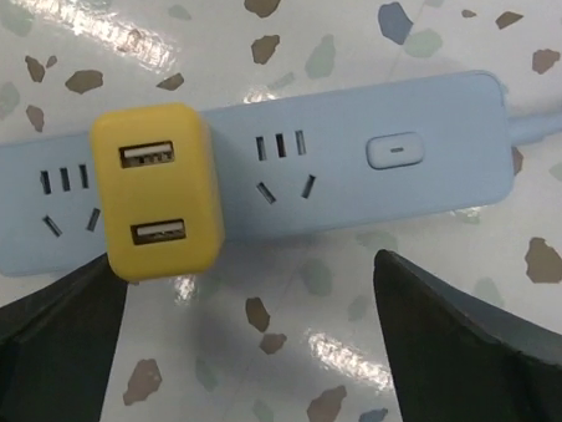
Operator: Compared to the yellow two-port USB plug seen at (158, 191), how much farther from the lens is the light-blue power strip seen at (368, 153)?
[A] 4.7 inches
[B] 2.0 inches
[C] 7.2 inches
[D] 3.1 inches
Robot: B
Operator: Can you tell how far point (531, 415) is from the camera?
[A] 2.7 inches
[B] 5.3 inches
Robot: A
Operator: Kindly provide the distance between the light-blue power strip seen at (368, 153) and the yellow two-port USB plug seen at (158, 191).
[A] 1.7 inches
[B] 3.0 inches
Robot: B
